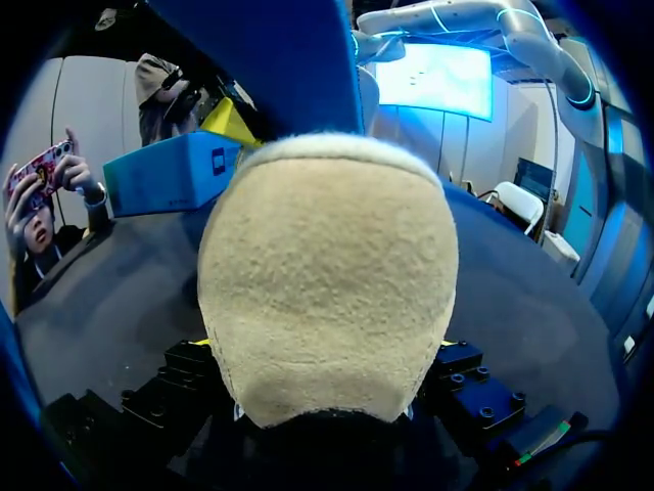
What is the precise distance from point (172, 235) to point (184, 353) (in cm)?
26.5

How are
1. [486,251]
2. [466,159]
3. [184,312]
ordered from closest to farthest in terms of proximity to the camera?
[184,312]
[486,251]
[466,159]

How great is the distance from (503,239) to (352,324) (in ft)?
1.219

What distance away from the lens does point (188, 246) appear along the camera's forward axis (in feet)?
0.763

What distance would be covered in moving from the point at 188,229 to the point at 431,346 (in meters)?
0.326

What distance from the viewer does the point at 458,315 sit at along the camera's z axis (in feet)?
0.487

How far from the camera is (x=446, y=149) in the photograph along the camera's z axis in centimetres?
175.9

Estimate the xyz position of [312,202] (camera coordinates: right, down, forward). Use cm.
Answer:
(-0.2, -0.9, 4.1)

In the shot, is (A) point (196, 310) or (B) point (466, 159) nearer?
(A) point (196, 310)

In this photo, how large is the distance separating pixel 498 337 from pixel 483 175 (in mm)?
2438

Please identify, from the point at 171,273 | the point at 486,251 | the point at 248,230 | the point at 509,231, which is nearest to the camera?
the point at 248,230

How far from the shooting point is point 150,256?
8.23 inches

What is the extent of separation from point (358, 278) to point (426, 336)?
2.5 centimetres

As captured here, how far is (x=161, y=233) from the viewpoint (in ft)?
0.856

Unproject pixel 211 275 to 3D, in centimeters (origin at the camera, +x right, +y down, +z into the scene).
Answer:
(-2.7, 0.6, 4.6)

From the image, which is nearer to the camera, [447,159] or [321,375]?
[321,375]

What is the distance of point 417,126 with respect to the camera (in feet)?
5.652

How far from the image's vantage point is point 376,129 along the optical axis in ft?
6.184

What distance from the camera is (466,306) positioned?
156mm

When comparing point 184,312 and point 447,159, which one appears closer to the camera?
point 184,312

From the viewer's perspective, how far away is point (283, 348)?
0.044 metres

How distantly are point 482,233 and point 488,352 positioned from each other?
0.243 meters

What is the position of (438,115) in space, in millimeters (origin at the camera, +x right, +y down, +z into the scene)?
(1116, -1328, 1602)
